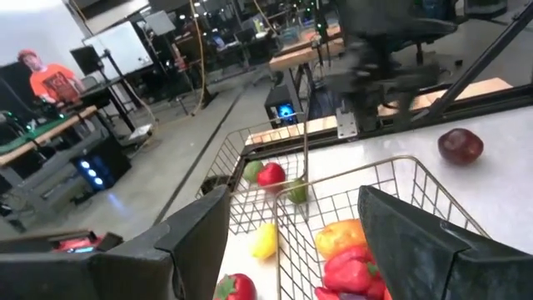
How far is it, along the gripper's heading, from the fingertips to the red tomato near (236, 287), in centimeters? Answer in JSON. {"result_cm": 19.3}
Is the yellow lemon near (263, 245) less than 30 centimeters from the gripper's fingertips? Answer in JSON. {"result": false}
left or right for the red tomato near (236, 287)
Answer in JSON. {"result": "left"}
